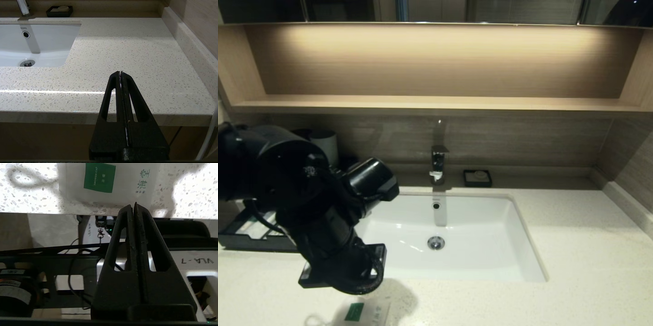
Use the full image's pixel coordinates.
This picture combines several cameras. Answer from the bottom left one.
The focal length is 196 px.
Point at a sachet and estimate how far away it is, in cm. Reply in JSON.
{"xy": [110, 175], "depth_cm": 17.8}
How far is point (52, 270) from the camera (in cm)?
36.6
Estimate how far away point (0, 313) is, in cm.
29.8
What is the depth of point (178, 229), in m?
0.448
